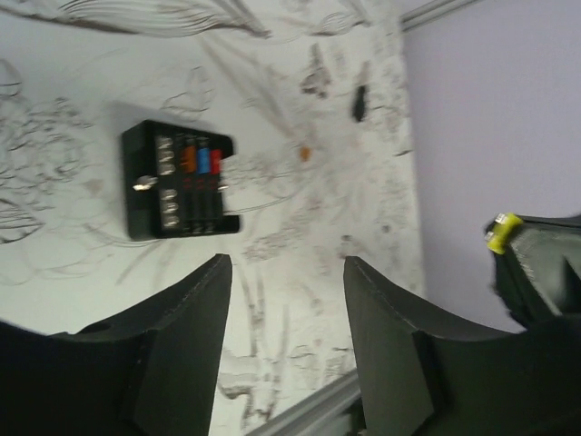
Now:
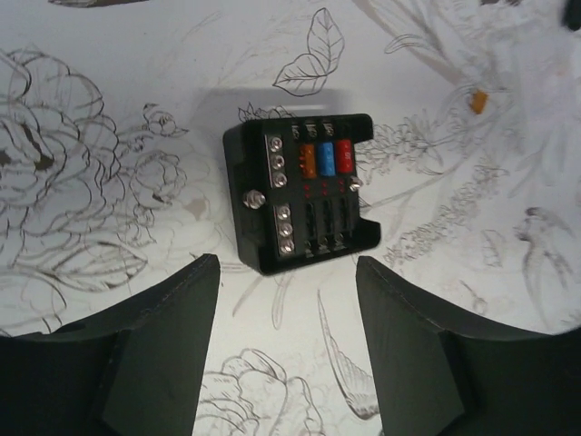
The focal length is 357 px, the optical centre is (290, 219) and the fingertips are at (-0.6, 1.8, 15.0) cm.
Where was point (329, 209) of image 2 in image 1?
[204, 200]
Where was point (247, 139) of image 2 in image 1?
[146, 131]
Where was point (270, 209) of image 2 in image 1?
[159, 191]
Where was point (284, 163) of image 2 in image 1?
[173, 156]
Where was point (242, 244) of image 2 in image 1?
[132, 219]
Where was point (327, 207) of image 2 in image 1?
[202, 198]
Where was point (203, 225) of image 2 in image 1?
[98, 202]
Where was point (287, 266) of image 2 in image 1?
[170, 235]
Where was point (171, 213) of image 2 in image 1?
[70, 186]
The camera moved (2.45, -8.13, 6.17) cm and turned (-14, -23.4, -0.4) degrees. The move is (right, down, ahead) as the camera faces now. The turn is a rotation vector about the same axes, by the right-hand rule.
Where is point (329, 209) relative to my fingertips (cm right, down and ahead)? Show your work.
Same point in image 1: (204, 200)
Lens distortion: small
With the camera's turn undone = (204, 200) rotated by (14, 23.4, 0.4) degrees = (353, 109)
Shift in y = 109 - 209 = -100 px
Pixels from centre = 109 - 219 = -110 px
Depth = (focal length × move down - pixels from centre × move ahead) / shift = (357 × (-8.13) - (-110) × 6.17) / (-100) = (-2902.41 - (-678.7)) / (-100) = -2223.71 / (-100) = 22.2 cm
Right of the camera = (x - centre x) × depth / focal length = (329 - 290) × 22.2 / 357 = 2.4 cm
Down from the camera = (y - centre y) × depth / focal length = (209 - 219) × 22.2 / 357 = -0.6 cm
Offset = (right, down, depth) - fingertips = (2.4, -0.6, 22.2) - (-0.6, 1.8, 15.0) = (3.0, -2.4, 7.2) cm
Between the fingers? no
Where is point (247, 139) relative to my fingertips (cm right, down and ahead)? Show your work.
Same point in image 1: (146, 131)
Lens distortion: small
With the camera's turn undone = (146, 131) rotated by (14, 23.4, 0.4) degrees = (295, 40)
Shift in y = 40 - 139 = -99 px
Pixels from centre = 40 - 219 = -179 px
Depth = (focal length × move down - pixels from centre × move ahead) / shift = (357 × (-8.13) - (-179) × 6.17) / (-99) = (-2902.41 - (-1104.43)) / (-99) = -1797.98 / (-99) = 18.2 cm
Right of the camera = (x - centre x) × depth / focal length = (247 - 290) × 18.2 / 357 = -2.2 cm
Down from the camera = (y - centre y) × depth / focal length = (139 - 219) × 18.2 / 357 = -4.1 cm
Offset = (right, down, depth) - fingertips = (-2.2, -4.1, 18.2) - (-0.6, 1.8, 15.0) = (-1.6, -5.9, 3.2) cm
Between the fingers? no
